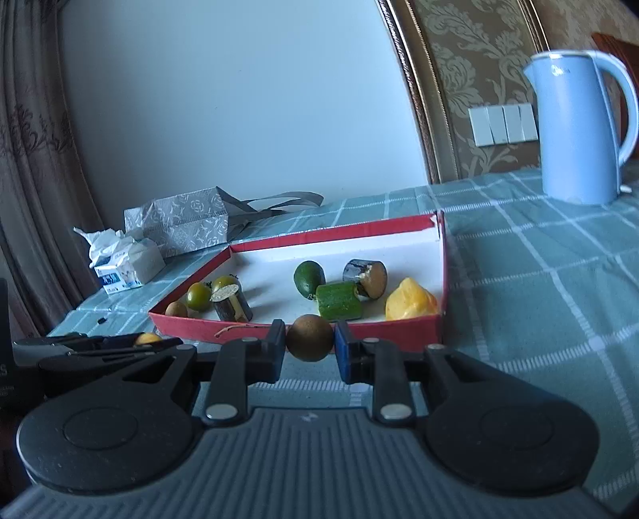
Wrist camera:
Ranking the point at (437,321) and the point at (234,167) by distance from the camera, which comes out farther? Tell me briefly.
The point at (234,167) is farther.
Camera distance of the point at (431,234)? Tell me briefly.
The depth is 13.0 in.
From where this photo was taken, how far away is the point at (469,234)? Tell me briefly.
Approximately 12.9 in.
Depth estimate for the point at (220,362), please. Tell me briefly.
That's 3.1 in.
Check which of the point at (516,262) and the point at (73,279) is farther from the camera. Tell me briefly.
My answer is the point at (73,279).
